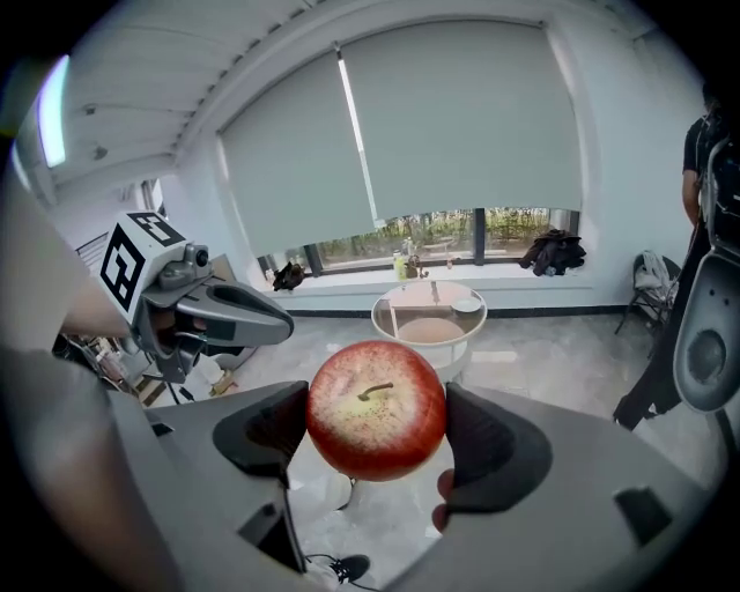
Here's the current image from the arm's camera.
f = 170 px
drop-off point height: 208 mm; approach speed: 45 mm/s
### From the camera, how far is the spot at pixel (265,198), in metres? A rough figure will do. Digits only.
1.7

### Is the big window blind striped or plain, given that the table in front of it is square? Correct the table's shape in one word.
Round

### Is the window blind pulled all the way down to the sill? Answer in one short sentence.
No, there is a gap under the blind where you can see plants outside.

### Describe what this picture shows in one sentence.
A gripper holds a red apple in a white room with a round table, a large window with grey blinds, and a person standing off to the right.

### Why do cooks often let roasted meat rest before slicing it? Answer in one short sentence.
Resting helps the meat hold on to its juices when it is cut.

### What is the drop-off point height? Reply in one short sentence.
The drop-off point height is 208 mm.

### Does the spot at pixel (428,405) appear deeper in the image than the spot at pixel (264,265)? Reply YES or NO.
NO

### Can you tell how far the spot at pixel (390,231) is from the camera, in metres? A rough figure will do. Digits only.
1.7

